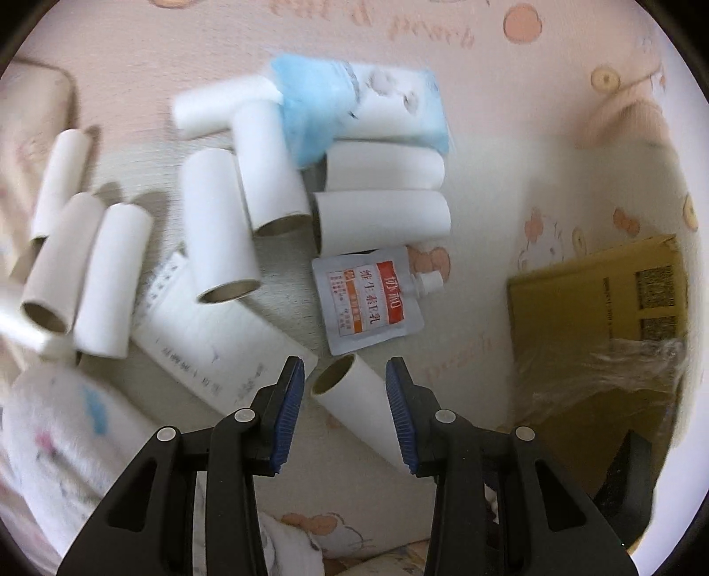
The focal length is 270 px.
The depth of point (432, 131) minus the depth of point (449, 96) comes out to -1.4 inches.
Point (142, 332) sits 6.1 inches from the camera.
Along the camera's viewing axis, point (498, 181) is 10.5 inches out.
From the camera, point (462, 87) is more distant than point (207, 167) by 3.5 inches.
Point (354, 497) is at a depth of 7.5 inches.
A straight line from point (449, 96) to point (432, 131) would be 3.9 inches long.
